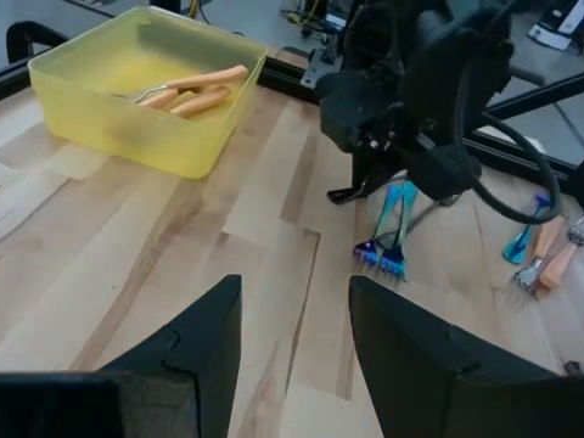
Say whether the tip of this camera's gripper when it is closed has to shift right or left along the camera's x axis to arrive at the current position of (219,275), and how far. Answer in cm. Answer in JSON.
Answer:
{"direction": "left", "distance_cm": 6.0}

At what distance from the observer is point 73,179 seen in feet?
1.115

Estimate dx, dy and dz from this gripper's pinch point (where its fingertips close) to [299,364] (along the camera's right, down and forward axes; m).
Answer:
(0.004, 0.082, 0.167)

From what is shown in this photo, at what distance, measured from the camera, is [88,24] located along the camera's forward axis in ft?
8.677

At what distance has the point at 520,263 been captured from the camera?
44.5 centimetres

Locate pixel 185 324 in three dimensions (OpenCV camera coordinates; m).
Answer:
(-0.020, 0.020, 0.073)

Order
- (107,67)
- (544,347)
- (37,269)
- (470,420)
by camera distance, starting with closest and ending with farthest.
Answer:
(470,420), (37,269), (544,347), (107,67)

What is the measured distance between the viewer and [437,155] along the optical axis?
1.015 feet

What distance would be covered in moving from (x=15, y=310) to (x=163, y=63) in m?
0.425

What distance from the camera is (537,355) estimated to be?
13.85 inches

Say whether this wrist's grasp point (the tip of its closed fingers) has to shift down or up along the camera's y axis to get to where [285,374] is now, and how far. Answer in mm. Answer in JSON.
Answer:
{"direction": "down", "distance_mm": 85}

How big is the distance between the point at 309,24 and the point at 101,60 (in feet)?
11.617

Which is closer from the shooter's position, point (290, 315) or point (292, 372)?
point (292, 372)

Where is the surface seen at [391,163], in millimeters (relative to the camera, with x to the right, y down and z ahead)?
(92, -52, 378)

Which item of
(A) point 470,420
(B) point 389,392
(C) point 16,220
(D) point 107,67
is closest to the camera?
(A) point 470,420

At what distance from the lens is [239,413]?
9.43 inches

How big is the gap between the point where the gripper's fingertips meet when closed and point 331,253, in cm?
26.3

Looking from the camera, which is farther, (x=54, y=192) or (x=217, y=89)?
(x=217, y=89)

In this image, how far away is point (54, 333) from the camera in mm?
238

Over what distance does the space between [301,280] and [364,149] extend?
0.418 ft

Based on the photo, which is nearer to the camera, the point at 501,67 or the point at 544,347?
the point at 501,67

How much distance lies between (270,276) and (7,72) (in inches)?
14.39

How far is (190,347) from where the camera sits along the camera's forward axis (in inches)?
2.51

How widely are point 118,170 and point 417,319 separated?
350mm

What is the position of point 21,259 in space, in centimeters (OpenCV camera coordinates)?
(-19.5, 2.9, 26.8)

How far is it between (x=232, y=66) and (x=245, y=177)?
0.229 m

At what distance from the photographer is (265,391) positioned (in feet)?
0.836
